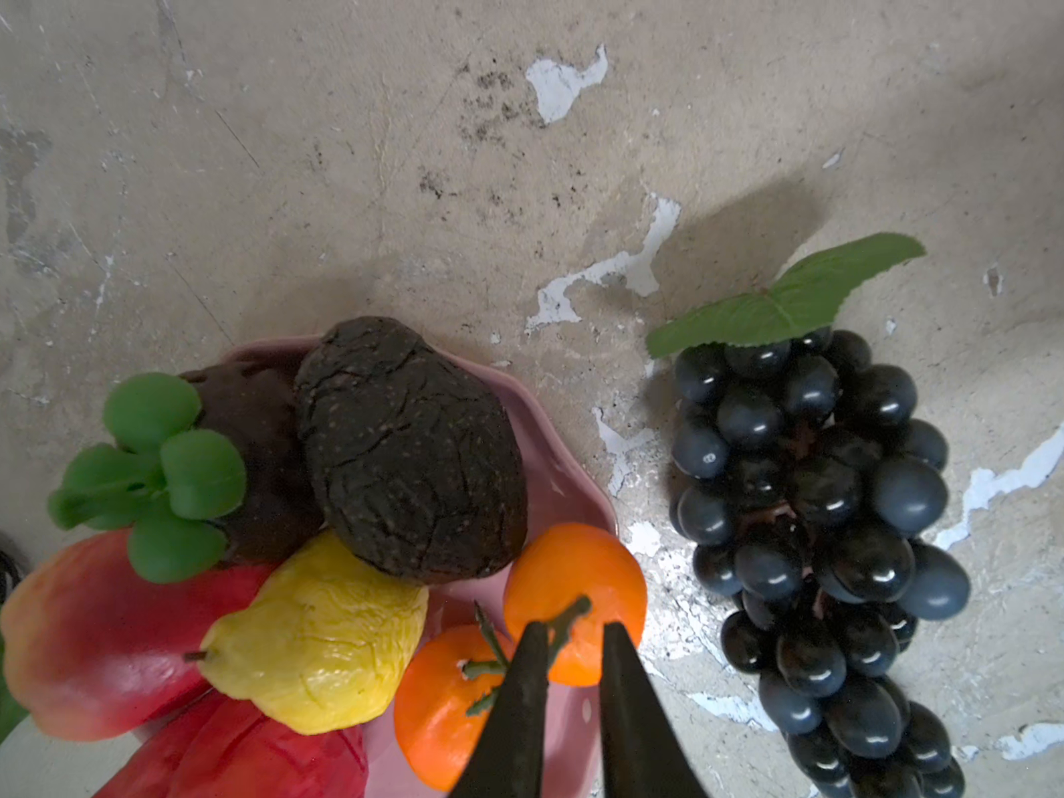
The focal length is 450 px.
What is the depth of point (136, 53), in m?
0.174
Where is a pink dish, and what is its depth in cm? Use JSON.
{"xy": [564, 497], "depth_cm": 16.3}
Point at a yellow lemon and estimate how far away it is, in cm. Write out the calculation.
Location: (315, 650)
Opposite edges: (255, 599), (397, 685)
Size in pixels = √((397 - 255)² + (685 - 599)²) = 166 px
Actual size ≈ 4.6 cm
Depth = focal length × actual size / size in pixels = 450 × 4.6 / 166 = 12.5 cm
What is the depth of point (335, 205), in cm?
17.4
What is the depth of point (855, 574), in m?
0.111
